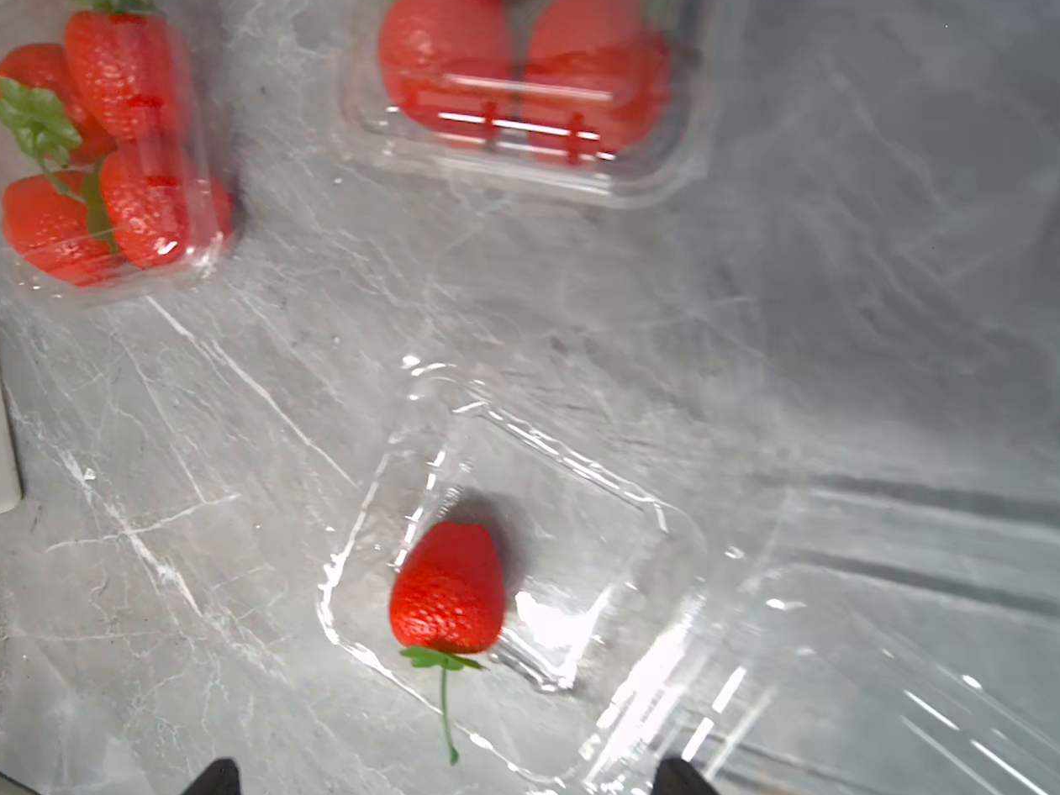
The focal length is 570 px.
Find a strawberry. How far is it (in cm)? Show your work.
Location: (445, 50)
Endpoints: (377, 59), (513, 59)
Size in the image = 513 − 377 = 136 px
True size ≈ 3.7 cm
Depth = focal length × true size / size in the image = 570 × 3.7 / 136 = 15.5 cm
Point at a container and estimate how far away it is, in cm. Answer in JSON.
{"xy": [524, 82], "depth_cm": 14.1}
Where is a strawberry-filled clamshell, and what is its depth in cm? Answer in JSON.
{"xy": [81, 57], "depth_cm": 18.4}
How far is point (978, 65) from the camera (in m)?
0.136
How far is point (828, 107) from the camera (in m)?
0.148
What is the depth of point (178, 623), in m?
0.271
